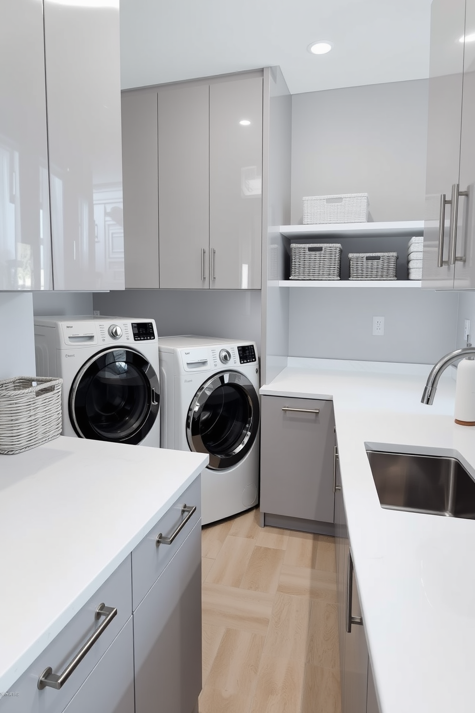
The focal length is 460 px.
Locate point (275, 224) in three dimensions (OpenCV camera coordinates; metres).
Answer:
(0.21, -0.75, 2.61)

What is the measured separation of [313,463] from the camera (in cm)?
243

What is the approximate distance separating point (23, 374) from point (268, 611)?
139cm

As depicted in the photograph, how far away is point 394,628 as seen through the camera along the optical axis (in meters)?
0.67

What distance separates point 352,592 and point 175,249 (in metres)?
2.09

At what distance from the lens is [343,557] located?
4.69 ft

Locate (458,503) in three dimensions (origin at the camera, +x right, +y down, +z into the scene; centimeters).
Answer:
(66, 44, 137)

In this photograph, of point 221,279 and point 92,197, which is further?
point 221,279

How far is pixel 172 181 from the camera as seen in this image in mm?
2662

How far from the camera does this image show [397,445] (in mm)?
1465

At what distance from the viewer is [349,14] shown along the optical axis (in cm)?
194

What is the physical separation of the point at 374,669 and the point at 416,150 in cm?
284

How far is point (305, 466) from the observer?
245cm

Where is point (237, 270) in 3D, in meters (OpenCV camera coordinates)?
(0.00, -0.48, 2.57)

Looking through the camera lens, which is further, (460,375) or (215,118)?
(215,118)

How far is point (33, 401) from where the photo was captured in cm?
132

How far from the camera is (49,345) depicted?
2070 millimetres

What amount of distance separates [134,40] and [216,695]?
8.95ft

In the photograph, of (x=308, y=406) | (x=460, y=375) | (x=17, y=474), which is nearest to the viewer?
(x=17, y=474)

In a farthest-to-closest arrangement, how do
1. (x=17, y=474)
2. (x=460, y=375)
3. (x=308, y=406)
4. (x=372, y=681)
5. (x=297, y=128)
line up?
(x=297, y=128), (x=308, y=406), (x=460, y=375), (x=17, y=474), (x=372, y=681)

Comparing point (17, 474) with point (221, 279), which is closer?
point (17, 474)

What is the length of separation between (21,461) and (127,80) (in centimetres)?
229

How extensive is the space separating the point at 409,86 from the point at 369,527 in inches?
106
